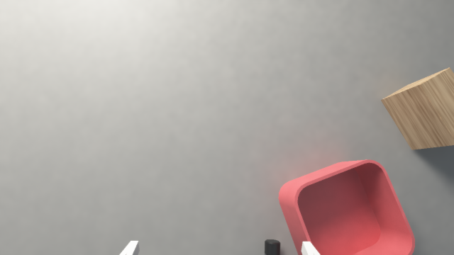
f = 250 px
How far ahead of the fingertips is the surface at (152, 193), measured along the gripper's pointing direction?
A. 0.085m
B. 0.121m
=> A.
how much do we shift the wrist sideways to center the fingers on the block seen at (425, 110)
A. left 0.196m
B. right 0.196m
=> B.
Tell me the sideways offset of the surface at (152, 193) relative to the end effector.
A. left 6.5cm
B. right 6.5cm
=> A.
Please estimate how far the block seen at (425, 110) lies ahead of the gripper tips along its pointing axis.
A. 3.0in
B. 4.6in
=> B.
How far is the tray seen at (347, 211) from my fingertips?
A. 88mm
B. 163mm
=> B.
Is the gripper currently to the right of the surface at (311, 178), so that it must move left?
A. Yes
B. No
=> B.
